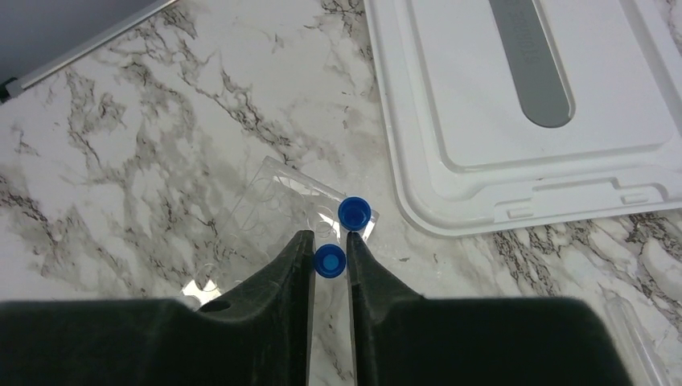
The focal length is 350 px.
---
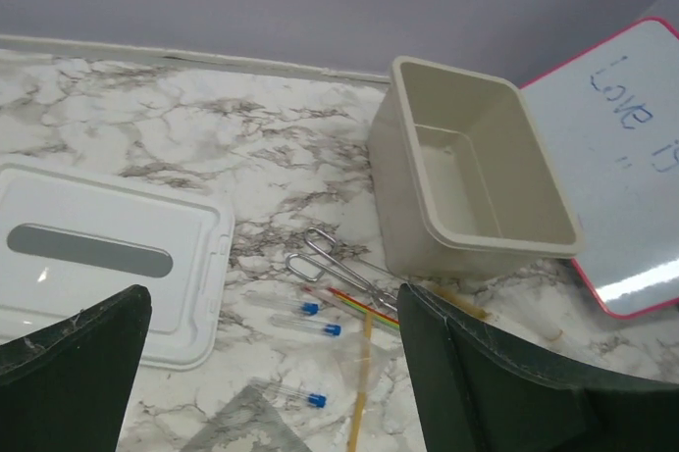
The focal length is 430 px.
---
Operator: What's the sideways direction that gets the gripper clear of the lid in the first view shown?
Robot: left
